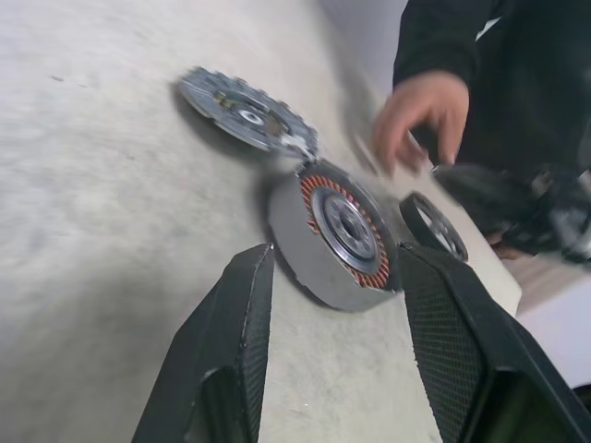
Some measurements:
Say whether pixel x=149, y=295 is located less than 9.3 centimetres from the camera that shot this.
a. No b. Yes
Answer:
a.
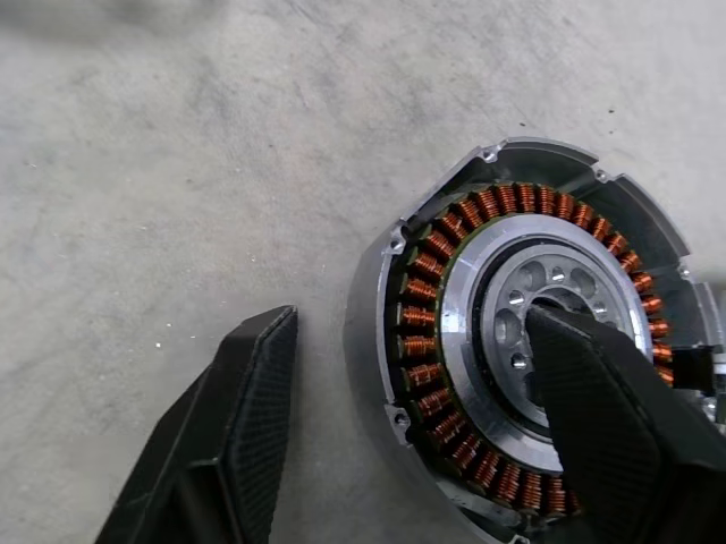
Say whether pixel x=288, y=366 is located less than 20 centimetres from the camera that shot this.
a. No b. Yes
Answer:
b.
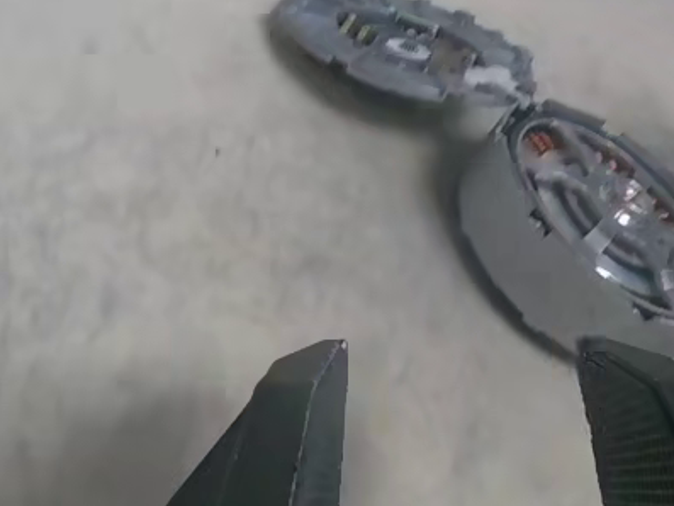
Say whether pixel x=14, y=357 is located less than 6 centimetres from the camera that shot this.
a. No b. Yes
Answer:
a.
